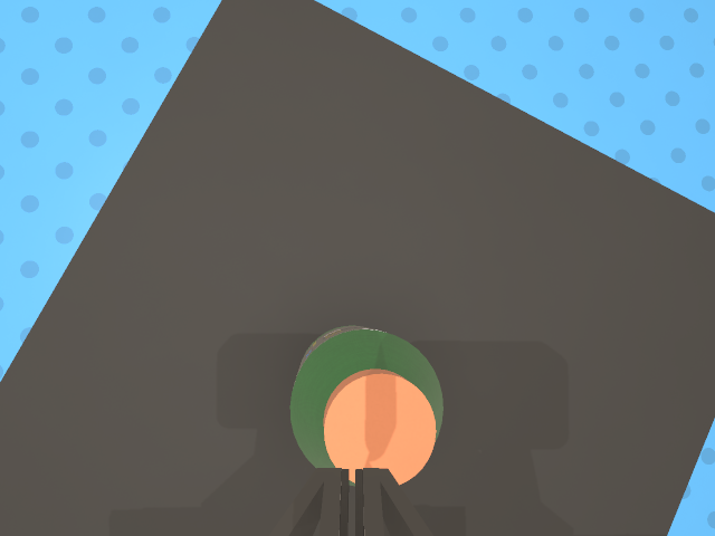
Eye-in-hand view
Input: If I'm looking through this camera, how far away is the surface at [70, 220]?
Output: 25.6 cm
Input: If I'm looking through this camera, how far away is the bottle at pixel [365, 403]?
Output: 14.3 cm
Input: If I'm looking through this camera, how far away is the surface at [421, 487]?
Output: 25.7 cm
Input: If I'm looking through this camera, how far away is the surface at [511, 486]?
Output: 26.0 cm
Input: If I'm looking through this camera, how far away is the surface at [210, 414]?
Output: 25.3 cm
